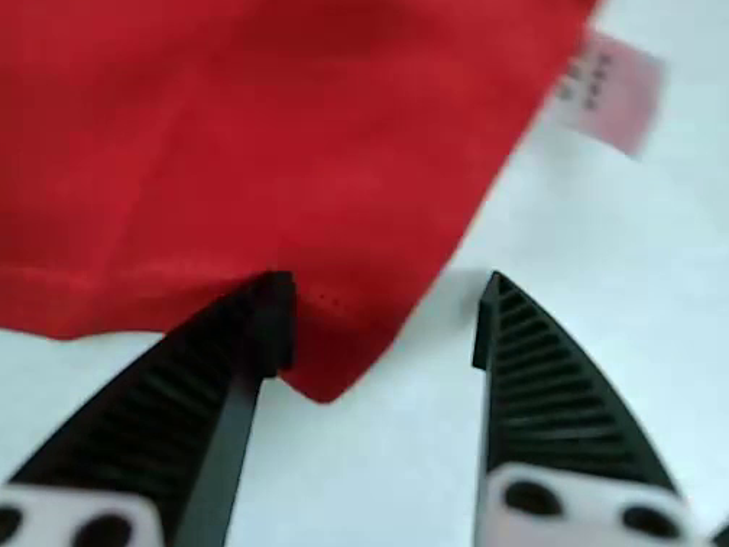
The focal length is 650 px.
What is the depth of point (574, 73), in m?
0.111
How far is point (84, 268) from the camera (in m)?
0.127
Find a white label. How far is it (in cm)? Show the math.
Position in the image: (612, 94)
Endpoints: (590, 135), (632, 46)
Size in pixels = sqrt((632 - 590)**2 + (135 - 46)**2) = 98 px
True size ~ 1.6 cm
Distance = focal length * true size / size in pixels = 650 * 1.6 / 98 = 10.6 cm
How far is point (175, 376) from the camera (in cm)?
9.9
